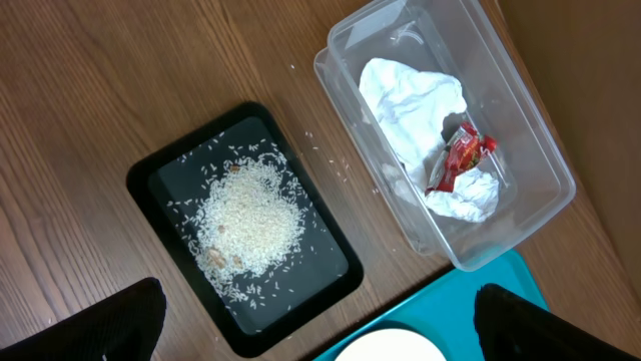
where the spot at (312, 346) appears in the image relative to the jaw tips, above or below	below
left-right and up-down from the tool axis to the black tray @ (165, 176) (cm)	left: 20 and down: 10
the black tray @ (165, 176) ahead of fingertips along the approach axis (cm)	30
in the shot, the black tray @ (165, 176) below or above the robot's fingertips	above
